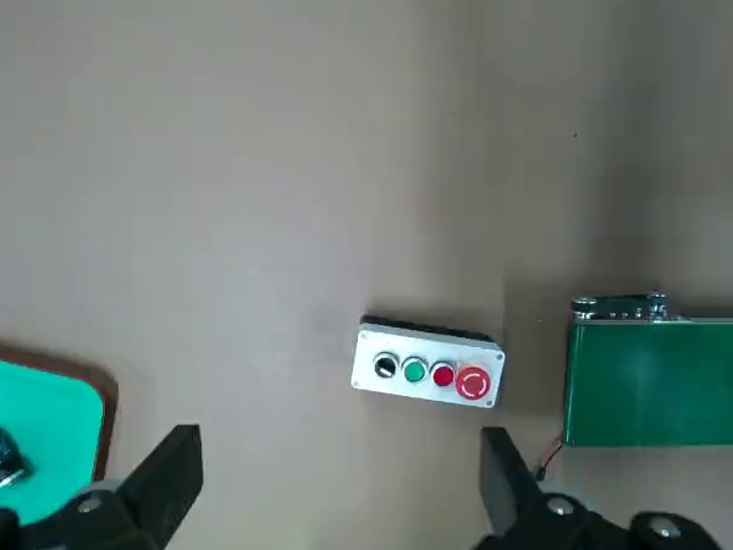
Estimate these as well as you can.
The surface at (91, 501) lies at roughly 97 mm from the camera.
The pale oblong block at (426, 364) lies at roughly 539 mm from the camera.
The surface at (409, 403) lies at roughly 623 mm from the camera.
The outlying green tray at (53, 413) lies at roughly 622 mm from the camera.
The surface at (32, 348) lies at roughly 615 mm from the camera.
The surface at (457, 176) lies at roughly 573 mm from the camera.
